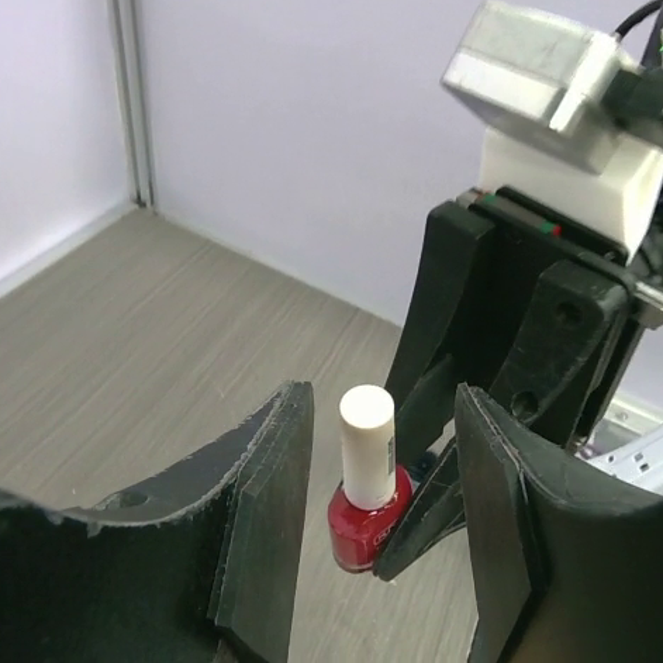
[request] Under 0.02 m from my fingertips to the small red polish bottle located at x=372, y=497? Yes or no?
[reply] no
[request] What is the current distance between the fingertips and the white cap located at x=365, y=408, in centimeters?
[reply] The white cap located at x=365, y=408 is 0.6 cm away.
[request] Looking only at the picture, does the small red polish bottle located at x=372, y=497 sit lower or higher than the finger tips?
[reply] In the picture, the small red polish bottle located at x=372, y=497 appears lower than the finger tips.
